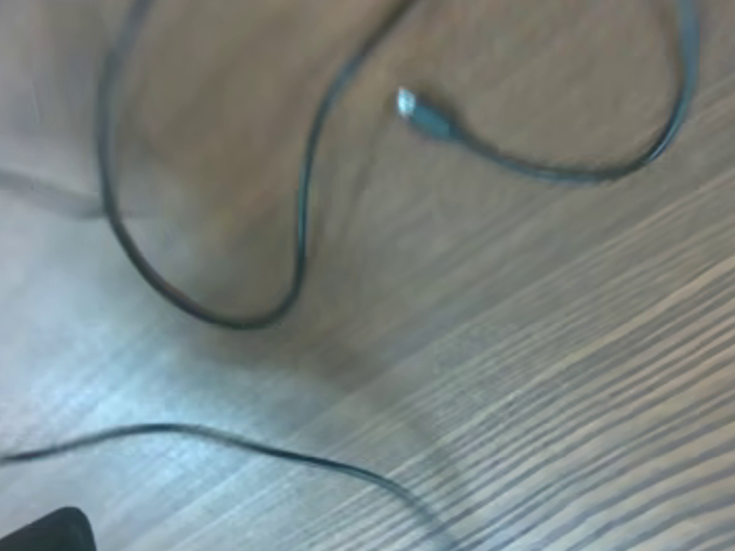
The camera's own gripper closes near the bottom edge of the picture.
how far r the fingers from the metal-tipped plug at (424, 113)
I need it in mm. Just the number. 185
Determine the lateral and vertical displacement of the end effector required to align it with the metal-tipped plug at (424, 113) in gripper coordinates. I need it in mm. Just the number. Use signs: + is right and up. -1, 29
